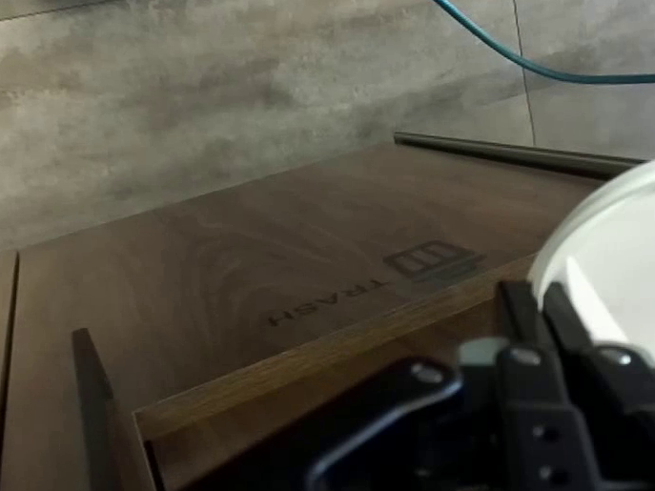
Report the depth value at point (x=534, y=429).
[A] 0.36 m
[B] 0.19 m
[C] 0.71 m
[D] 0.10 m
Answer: D
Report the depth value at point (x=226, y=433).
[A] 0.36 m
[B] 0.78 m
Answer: A
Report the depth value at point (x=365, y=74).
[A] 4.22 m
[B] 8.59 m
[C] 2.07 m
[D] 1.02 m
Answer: D
